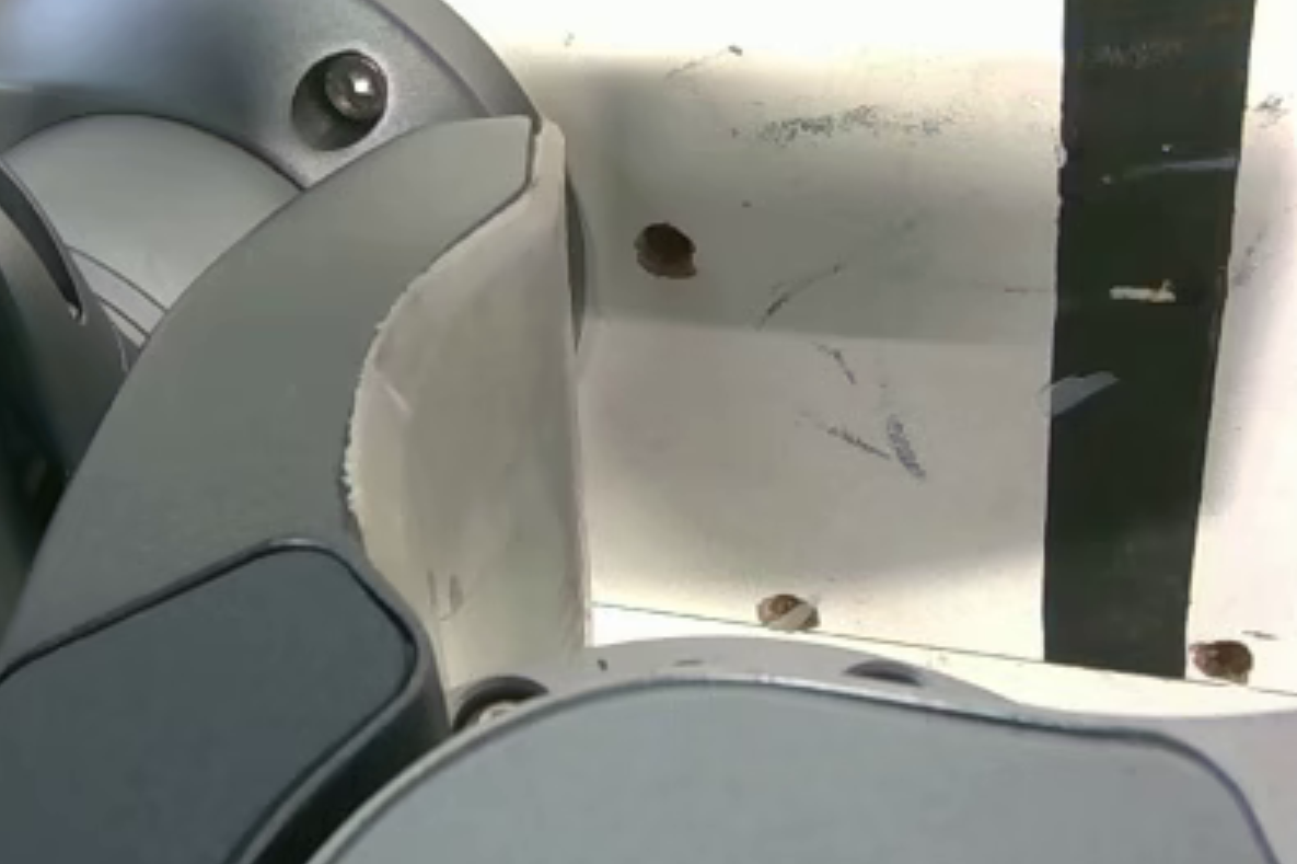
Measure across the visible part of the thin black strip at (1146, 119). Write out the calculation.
True size ≈ 2.0 cm
Edges: (1062, 111), (1241, 129)
Size in the image = √((1241 − 1062)² + (129 − 111)²) = 180 px
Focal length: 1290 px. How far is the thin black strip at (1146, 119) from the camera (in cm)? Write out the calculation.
Depth = focal length × true size ÷ size in the image = 1290 × 2.0 ÷ 180 = 14.3 cm
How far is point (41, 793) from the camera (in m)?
0.063
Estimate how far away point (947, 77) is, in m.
0.160
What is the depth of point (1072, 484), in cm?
18.4
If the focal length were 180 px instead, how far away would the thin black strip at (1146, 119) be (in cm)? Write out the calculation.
Depth = focal length × true size ÷ size in the image = 180 × 2.0 ÷ 180 = 2.0 cm
